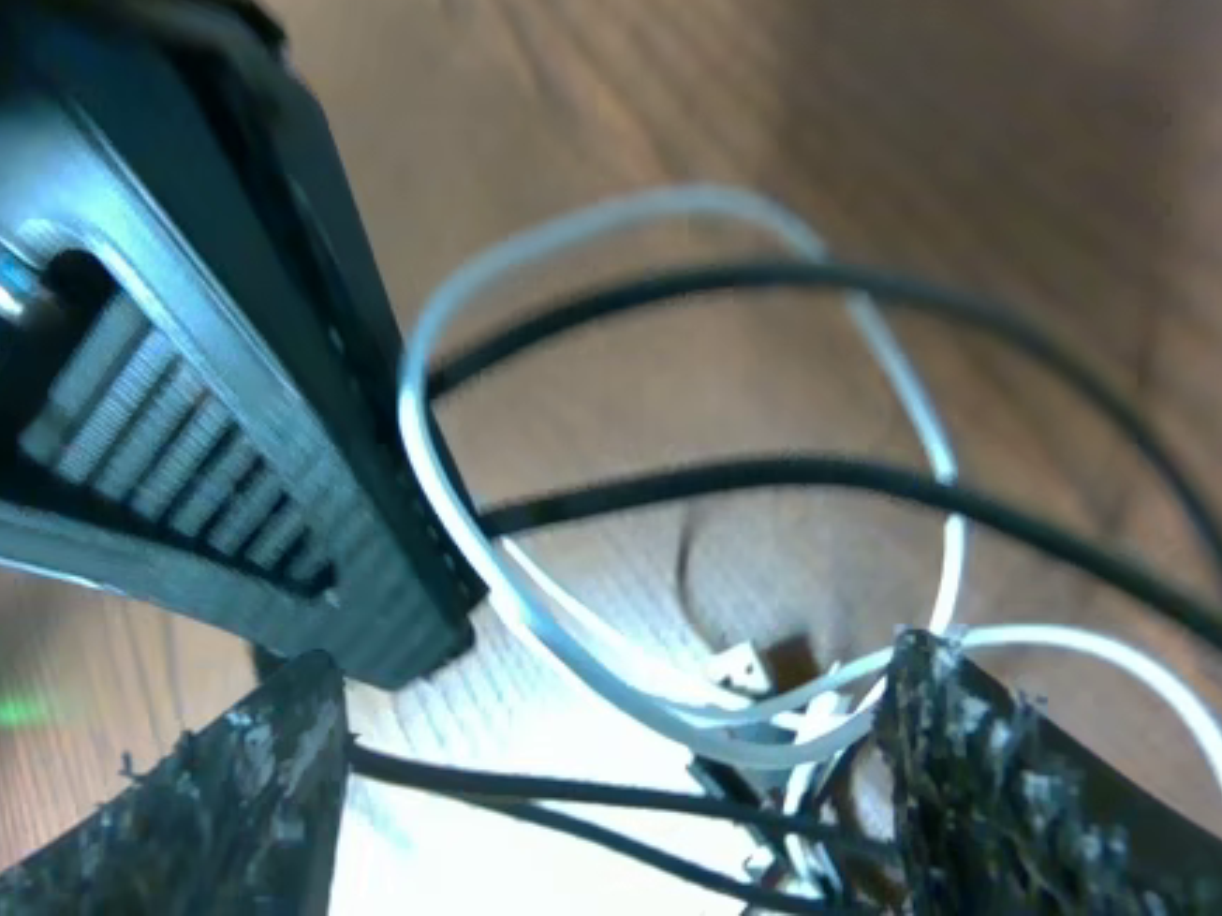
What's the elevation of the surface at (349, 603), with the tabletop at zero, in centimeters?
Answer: 15.4
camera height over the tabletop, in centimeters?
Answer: 23.8
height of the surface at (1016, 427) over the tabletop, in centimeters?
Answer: 0.0
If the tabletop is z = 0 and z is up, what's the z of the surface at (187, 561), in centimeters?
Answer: 16.5
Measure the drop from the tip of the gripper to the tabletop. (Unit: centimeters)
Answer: 15.0
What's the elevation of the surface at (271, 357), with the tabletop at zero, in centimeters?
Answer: 17.4
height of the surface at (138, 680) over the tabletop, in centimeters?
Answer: 0.0
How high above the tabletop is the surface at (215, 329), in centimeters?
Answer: 17.9
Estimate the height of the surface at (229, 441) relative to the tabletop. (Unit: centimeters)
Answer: 17.0
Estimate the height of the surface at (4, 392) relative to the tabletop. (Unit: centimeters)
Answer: 18.4
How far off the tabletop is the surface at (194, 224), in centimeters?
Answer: 18.4
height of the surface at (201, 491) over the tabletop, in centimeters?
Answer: 16.7
